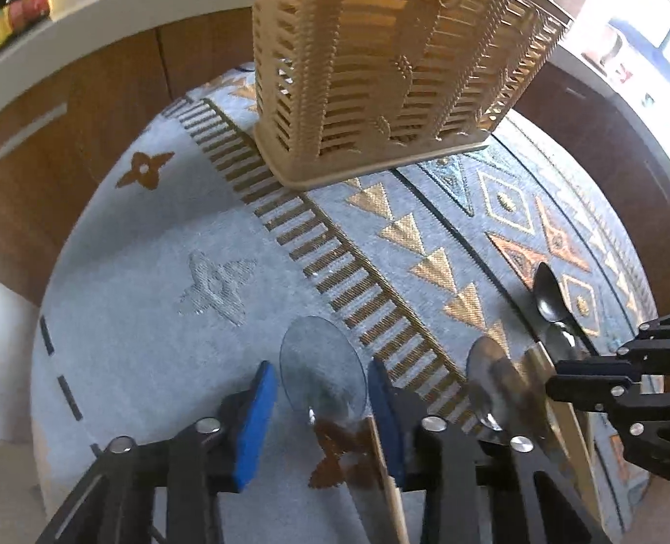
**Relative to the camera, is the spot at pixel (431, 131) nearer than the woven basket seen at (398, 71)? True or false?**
False

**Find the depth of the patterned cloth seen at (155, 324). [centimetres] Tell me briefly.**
It's about 12 centimetres away.

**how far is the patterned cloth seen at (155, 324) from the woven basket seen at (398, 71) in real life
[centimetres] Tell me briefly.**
~17 centimetres

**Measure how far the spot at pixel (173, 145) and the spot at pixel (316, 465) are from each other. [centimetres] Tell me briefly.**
Looks like 21 centimetres.

